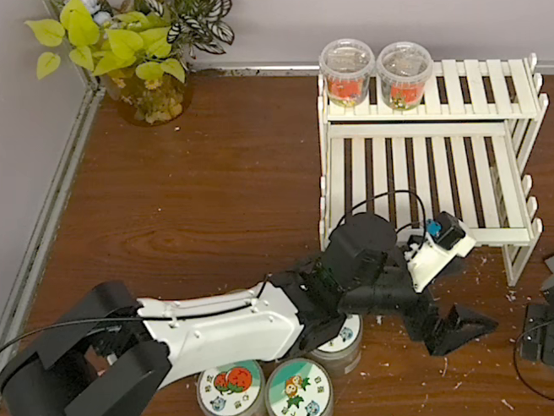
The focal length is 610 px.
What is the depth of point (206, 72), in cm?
128.5
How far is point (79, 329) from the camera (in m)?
0.470
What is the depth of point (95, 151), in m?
1.137
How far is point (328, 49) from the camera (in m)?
0.782
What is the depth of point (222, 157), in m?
1.112
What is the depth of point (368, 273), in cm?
66.2
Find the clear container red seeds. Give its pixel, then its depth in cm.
(347, 63), 76.8 cm
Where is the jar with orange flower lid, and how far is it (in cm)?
(300, 393), 76.1 cm
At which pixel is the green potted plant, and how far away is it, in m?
(141, 45), 0.978 m
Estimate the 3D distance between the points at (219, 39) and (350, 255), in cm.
50.7
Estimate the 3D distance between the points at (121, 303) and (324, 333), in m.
0.238
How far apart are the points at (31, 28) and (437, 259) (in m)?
0.728
